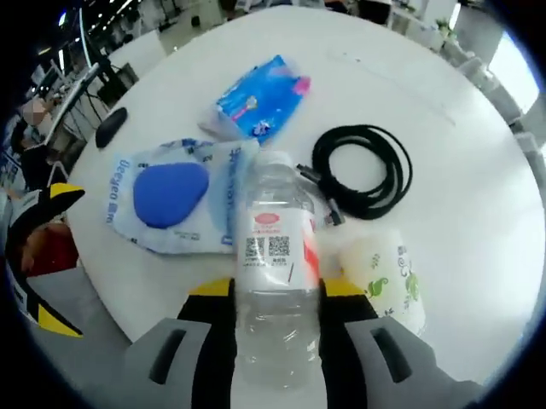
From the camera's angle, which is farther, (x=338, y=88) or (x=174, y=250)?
(x=338, y=88)

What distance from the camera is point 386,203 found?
154 mm

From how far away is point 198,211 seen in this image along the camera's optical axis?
0.528 ft

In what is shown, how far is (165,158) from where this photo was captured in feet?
0.615

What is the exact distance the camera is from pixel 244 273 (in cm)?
8.8

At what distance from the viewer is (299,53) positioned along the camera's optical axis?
26.1 centimetres

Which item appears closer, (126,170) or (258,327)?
(258,327)

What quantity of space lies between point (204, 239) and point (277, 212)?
8.5 cm

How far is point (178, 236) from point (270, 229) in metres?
0.108

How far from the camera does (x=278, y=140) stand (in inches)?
7.47

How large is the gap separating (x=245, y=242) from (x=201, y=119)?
195 mm

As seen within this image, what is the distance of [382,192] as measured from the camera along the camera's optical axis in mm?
154

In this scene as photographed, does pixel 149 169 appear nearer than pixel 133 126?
Yes

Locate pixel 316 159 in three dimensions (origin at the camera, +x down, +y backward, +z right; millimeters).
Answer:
(-41, -173, 39)

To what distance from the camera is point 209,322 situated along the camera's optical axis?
6.1 cm

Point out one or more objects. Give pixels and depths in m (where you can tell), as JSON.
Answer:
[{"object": "blue pouch", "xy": [171, 200], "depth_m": 0.163}, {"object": "water bottle", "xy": [275, 247]}]

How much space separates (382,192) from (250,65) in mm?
293

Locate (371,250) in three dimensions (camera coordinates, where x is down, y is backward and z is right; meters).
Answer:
(0.032, -0.102, 0.061)
